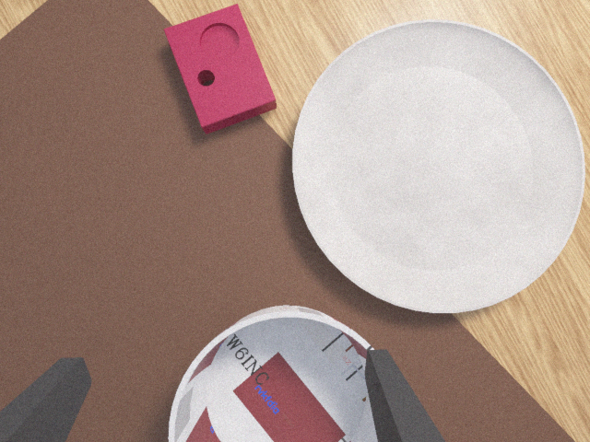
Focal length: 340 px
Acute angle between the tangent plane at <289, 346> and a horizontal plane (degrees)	0 degrees
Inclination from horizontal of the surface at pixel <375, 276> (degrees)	26 degrees
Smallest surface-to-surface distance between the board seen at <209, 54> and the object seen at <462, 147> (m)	0.019 metres
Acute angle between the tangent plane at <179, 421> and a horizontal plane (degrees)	85 degrees
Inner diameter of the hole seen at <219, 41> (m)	0.028 metres
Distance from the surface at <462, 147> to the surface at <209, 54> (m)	0.195 metres
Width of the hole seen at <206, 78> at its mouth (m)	0.012 metres
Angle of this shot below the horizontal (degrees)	86 degrees
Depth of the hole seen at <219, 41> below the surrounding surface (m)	0.003 metres
